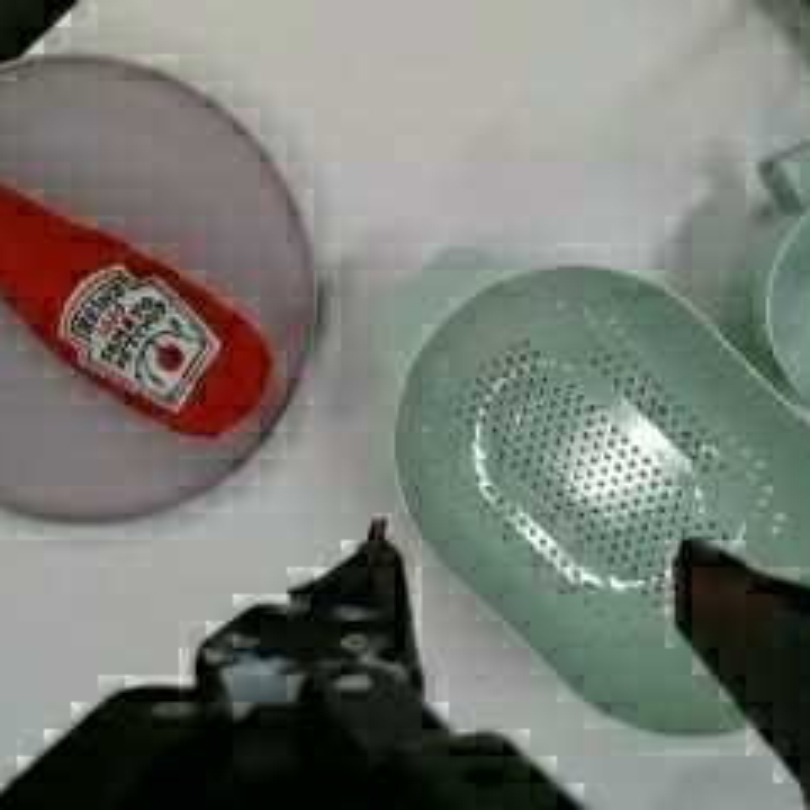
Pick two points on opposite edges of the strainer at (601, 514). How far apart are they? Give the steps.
True size: about 17.0 cm
Edge pixels: (503, 615), (746, 366)
Size in the image = sqrt((746 - 503)^2 + (615 - 366)^2) = 348 px
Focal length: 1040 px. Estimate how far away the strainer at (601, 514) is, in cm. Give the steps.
Distance from the camera = focal length * true size / size in the image = 1040 * 17.0 / 348 = 50.8 cm
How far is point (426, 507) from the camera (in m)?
0.524
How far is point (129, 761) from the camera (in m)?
0.095
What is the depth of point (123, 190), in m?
0.545
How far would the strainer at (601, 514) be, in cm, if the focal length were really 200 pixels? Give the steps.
Distance from the camera = focal length * true size / size in the image = 200 * 17.0 / 348 = 9.8 cm
